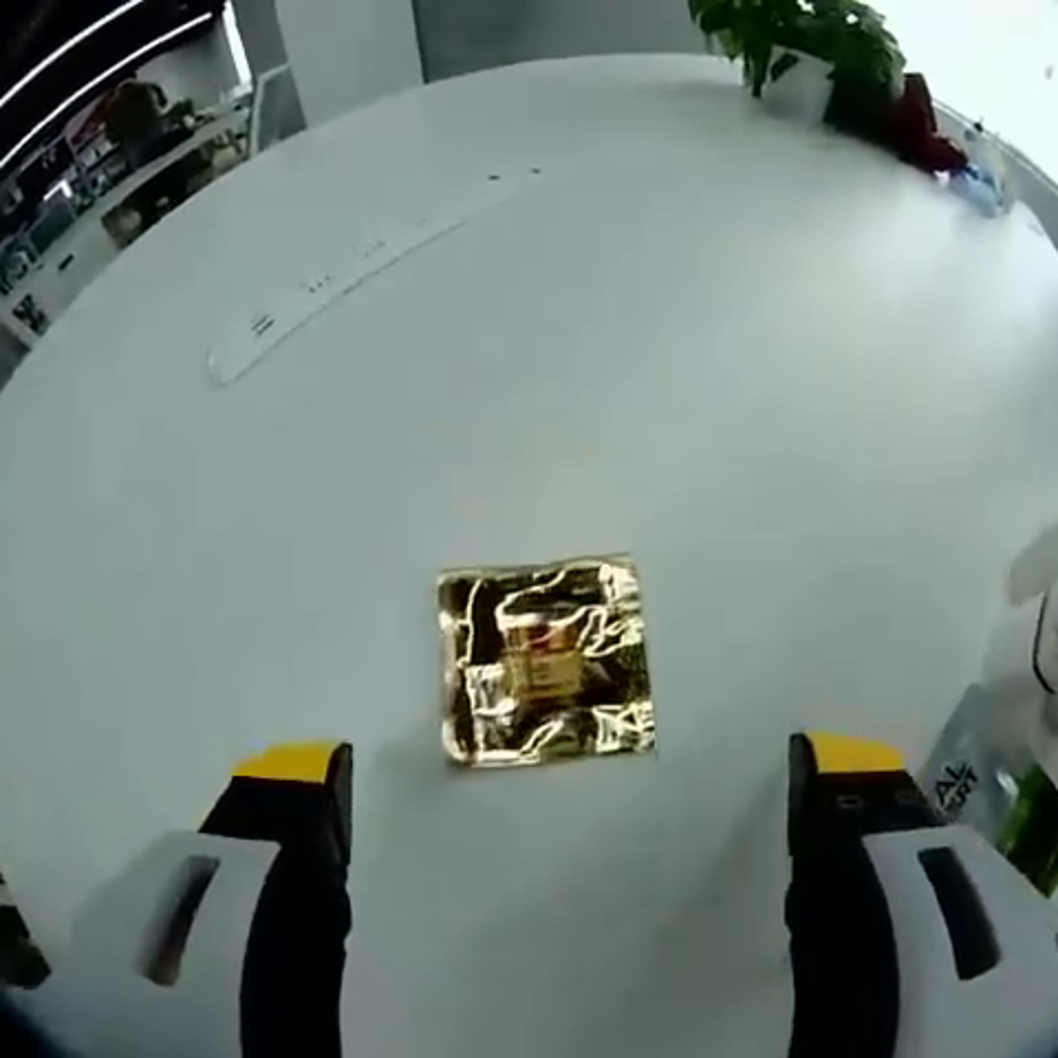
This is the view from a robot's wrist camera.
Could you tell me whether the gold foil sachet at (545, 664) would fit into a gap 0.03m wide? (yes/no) no
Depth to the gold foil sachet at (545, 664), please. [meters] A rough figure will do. about 0.14m
